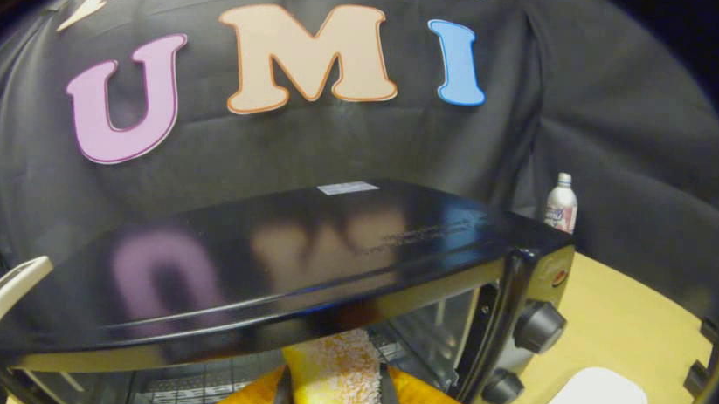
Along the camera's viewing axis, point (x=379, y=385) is 3.9 in out.
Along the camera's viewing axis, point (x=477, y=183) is 29.4 in out.
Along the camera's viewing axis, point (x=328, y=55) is 20.6 in out.
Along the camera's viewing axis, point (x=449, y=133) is 26.6 in out.
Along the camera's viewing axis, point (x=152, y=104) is 16.5 in out.
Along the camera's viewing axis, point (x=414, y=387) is 3.7 in out.
